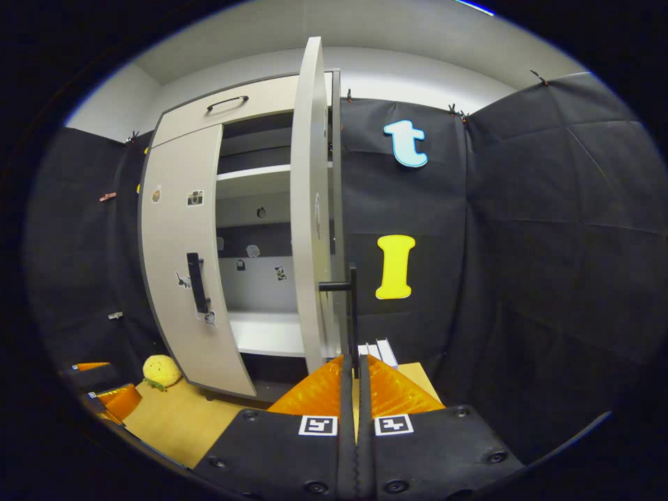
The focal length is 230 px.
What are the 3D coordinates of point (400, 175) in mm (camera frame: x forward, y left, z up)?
(773, -246, 324)

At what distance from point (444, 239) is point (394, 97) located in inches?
29.75

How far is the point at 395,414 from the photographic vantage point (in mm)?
64

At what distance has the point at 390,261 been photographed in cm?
81.3

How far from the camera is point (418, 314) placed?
831mm

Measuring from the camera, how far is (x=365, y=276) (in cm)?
82.1

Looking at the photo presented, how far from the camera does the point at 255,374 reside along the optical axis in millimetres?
596

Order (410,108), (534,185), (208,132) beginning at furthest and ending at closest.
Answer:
(410,108) > (534,185) > (208,132)

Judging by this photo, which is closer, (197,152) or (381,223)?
(197,152)

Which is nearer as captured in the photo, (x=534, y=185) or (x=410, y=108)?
(x=534, y=185)

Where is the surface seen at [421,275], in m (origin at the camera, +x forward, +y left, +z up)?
(0.813, -0.339, -0.112)

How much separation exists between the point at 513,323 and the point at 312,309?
842mm

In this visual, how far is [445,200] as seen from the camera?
77.6cm

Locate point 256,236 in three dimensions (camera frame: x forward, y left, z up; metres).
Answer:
(0.706, 0.258, 0.054)

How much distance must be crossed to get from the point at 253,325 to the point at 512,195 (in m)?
1.028

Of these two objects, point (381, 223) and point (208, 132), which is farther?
point (381, 223)

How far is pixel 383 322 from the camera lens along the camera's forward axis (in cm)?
84.2

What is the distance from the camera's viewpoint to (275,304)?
2.384 feet

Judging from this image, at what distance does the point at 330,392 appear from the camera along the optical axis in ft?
0.287

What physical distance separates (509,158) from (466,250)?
48.3cm

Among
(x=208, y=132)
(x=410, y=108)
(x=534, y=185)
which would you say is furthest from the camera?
(x=410, y=108)

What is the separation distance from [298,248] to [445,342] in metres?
0.990

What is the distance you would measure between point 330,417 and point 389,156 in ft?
2.890
